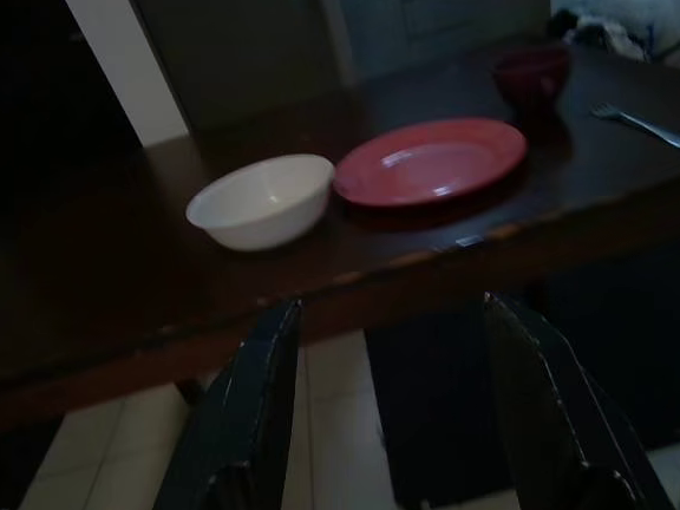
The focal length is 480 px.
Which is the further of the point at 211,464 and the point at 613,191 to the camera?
the point at 613,191

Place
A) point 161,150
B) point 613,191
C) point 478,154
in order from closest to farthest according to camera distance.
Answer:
point 613,191 < point 478,154 < point 161,150

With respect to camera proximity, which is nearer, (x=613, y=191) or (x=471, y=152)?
(x=613, y=191)

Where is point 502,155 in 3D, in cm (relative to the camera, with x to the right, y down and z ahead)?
(16.5, -10.1, 48.2)

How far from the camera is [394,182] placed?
20.09 inches

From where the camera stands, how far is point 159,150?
3.012ft

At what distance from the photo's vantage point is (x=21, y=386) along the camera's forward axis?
1.378ft

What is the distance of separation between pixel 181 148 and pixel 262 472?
90.9cm

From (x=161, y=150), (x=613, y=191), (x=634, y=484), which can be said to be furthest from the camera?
(x=161, y=150)

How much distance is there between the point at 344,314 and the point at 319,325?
0.024 m

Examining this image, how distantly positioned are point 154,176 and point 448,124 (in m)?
0.505

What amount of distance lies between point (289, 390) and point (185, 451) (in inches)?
1.00

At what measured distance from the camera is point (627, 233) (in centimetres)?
39.4

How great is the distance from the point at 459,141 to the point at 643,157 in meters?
0.192

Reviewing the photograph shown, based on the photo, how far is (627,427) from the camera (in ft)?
0.224

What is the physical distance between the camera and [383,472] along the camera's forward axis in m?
0.964

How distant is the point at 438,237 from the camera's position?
0.399 metres

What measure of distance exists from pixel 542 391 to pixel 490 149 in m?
0.463

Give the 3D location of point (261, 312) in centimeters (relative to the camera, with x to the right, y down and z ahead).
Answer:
(-6.4, 4.7, 39.6)

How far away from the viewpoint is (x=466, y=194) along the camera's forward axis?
439 millimetres

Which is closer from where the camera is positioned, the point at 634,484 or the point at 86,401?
the point at 634,484

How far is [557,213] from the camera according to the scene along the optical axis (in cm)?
38.1

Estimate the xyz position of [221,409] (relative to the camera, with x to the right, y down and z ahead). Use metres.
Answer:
(-0.018, 0.023, 0.073)
